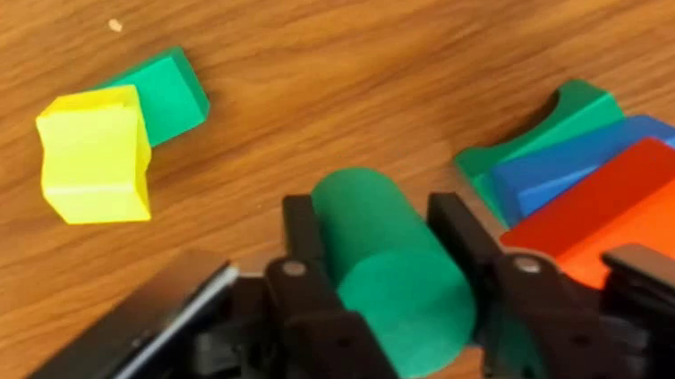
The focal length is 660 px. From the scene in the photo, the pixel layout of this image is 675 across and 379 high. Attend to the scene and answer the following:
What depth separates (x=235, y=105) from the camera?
26.7 cm

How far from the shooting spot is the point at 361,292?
137mm

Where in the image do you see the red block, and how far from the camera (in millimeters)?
[632, 205], 211 millimeters

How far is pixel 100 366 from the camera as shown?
9.4 cm

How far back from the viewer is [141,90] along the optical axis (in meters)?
0.23

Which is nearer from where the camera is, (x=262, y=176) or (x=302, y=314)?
(x=302, y=314)

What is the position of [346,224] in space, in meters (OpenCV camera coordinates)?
(0.002, 0.008, 0.153)

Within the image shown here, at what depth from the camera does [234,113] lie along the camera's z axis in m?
0.27

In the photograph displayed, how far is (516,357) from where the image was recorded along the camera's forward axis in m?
0.11

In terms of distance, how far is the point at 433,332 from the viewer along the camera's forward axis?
5.50 inches

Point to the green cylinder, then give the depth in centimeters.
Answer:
[395, 272], 13.7 centimeters

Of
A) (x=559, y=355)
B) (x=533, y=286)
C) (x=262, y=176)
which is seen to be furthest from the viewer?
(x=262, y=176)

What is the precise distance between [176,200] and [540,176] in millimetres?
146

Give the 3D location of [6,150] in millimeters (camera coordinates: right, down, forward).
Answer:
(-140, -16, 264)

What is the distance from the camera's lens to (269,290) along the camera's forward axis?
122 mm

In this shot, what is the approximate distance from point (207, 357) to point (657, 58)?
0.24 metres

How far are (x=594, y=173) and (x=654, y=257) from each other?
0.327 feet

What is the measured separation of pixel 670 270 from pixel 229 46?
181 millimetres

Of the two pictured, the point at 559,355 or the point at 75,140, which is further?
the point at 75,140
